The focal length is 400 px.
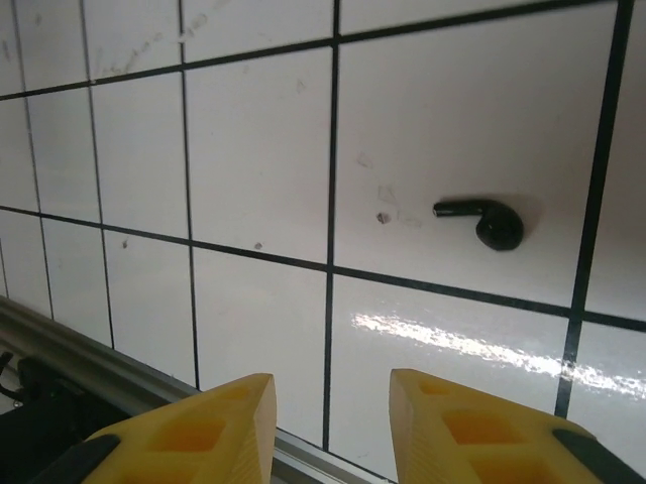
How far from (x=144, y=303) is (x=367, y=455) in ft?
0.59

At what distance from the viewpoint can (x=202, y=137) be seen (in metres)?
0.22

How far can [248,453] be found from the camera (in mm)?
67

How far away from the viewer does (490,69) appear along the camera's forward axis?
0.14m

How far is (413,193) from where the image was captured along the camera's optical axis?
0.16 m

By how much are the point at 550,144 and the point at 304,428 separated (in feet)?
0.58

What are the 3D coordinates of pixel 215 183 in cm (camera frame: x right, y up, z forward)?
(-6.0, 3.5, 22.1)

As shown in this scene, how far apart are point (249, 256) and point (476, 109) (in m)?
0.13

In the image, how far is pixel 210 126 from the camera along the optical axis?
216 millimetres

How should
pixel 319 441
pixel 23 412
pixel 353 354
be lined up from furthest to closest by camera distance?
pixel 23 412, pixel 319 441, pixel 353 354

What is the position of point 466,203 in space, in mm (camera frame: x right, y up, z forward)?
(54, 16, 148)

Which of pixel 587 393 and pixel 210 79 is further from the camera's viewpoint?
pixel 210 79

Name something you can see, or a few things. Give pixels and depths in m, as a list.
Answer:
- counter [252,151]: 0.203 m
- black earbud [483,220]: 0.144 m

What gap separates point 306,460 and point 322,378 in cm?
5.4

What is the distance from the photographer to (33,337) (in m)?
0.40

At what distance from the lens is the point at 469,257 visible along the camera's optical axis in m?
0.15

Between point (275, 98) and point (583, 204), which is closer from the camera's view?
point (583, 204)

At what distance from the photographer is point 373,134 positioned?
16.6 centimetres
